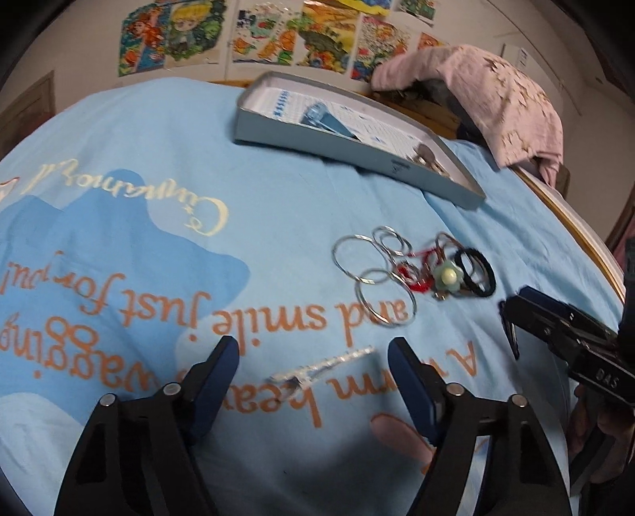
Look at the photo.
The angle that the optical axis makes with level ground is 44°.
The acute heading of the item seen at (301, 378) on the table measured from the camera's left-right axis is 23°.
